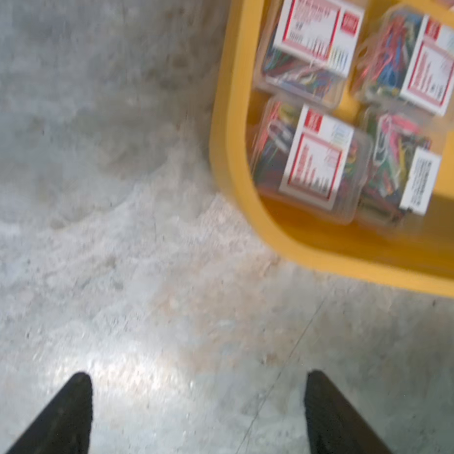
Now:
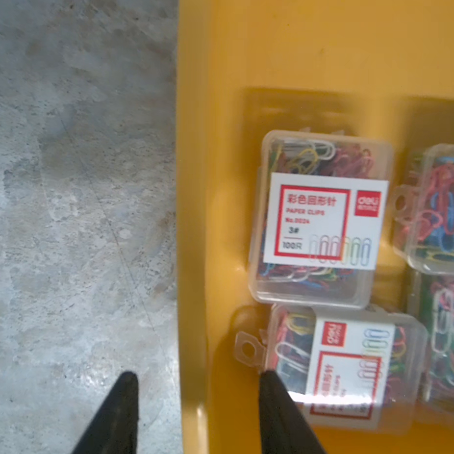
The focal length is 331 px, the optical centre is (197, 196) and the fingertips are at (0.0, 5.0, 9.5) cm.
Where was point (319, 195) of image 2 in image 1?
[320, 4]
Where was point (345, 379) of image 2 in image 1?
[316, 160]
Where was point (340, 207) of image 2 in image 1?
[332, 18]
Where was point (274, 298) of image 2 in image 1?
[273, 81]
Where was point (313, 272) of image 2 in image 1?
[302, 77]
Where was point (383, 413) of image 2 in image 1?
[337, 199]
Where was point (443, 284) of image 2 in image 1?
[386, 113]
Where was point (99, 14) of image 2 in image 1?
out of view
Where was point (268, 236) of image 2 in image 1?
[278, 25]
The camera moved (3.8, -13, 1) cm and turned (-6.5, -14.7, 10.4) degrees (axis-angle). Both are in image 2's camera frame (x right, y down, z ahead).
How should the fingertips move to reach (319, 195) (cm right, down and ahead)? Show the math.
Same point in image 1: (320, 4)
Lens distortion: small
Corrected for the turn = (320, 4) rotated by (6.5, 14.7, -10.4) degrees = (394, -115)
Shift in y = -115 - 195 = -310 px
Pixels from centre = -115 - 196 = -311 px
Depth = (focal length * move down - pixels from centre * move ahead) / shift = (331 * (-13) - (-311) * 1) / (-310) = (-4303 - (-311)) / (-310) = -3992 / (-310) = 12.9 cm
Right of the camera = (x - centre x) * depth / focal length = (319 - 197) * 12.9 / 331 = 4.8 cm
Down from the camera = (y - centre y) * depth / focal length = (195 - 196) * 12.9 / 331 = 0.0 cm
From the fingertips = (right, down, depth) - fingertips = (4.8, 0.0, 12.9) - (0.0, 5.0, 9.5) = (4.8, -5.0, 3.4) cm
Is that point where the fingertips would close? no
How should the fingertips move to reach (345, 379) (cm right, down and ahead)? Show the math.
Same point in image 1: (316, 160)
Lens distortion: small
Corrected for the turn = (316, 160) rotated by (6.5, 14.7, -10.4) degrees = (414, 80)
Shift in y = 80 - 379 = -299 px
Pixels from centre = 80 - 196 = -116 px
Depth = (focal length * move down - pixels from centre * move ahead) / shift = (331 * (-13) - (-116) * 1) / (-299) = (-4303 - (-116)) / (-299) = -4187 / (-299) = 14.0 cm
Right of the camera ~ 6.3 cm
Down from the camera ~ 7.2 cm
From the fingertips = (right, down, depth) - fingertips = (6.3, 7.2, 14.0) - (0.0, 5.0, 9.5) = (6.3, 2.2, 4.5) cm
Is that point where the fingertips would close? no
